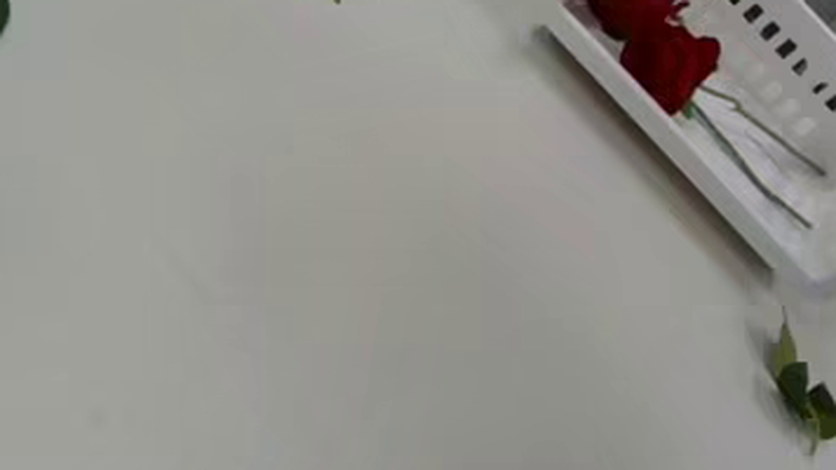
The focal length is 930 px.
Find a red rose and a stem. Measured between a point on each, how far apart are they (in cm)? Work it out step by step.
Red rose: at (665, 64), depth: about 78.9 cm
Stem: at (792, 215), depth: about 87.5 cm
Difference in the image plane: about 19.9 cm
Depth difference = 87.5 - 78.9 = 8.6 cm
Straight-line distance = sqrt(difference in the image plane^2 + depth difference^2) = sqrt(19.9^2 + 8.6^2) = 21.7 cm
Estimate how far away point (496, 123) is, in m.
0.704
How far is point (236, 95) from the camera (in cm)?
56.4
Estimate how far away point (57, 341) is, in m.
0.411
